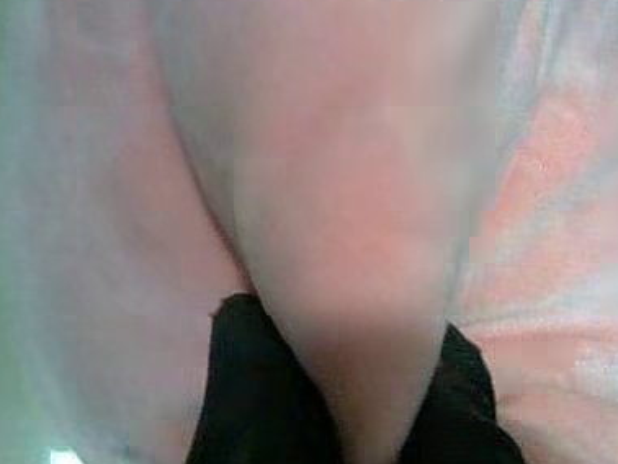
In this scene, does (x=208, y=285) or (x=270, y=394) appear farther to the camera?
(x=208, y=285)

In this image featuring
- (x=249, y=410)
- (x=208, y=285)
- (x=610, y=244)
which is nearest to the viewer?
(x=249, y=410)

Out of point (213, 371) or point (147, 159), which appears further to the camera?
point (147, 159)

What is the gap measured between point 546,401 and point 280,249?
58 millimetres

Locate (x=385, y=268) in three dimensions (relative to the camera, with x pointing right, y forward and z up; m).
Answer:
(0.007, 0.062, -0.004)

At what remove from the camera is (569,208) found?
0.11 metres

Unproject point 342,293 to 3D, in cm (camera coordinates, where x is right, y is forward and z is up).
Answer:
(0.3, 6.2, -0.6)

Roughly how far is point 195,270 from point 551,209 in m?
0.06

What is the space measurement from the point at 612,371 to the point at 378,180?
0.227 feet

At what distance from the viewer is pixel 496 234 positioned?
0.11 meters

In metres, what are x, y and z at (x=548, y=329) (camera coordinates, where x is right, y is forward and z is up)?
(0.039, 0.108, -0.016)

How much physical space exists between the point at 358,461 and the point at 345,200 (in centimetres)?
2.5

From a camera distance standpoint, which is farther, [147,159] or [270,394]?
[147,159]

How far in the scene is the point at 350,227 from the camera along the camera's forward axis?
6.2cm

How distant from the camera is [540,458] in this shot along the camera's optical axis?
0.08 meters

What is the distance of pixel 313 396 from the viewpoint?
0.201 feet

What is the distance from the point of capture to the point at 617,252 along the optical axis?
11.6 cm

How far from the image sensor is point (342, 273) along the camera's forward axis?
62mm

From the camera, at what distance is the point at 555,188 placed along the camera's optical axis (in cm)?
11.3

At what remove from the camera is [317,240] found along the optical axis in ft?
0.20

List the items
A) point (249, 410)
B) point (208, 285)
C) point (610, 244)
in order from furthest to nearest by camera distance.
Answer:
point (610, 244)
point (208, 285)
point (249, 410)

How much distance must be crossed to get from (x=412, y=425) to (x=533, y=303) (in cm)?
5.4

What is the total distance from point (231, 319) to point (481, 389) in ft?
0.08
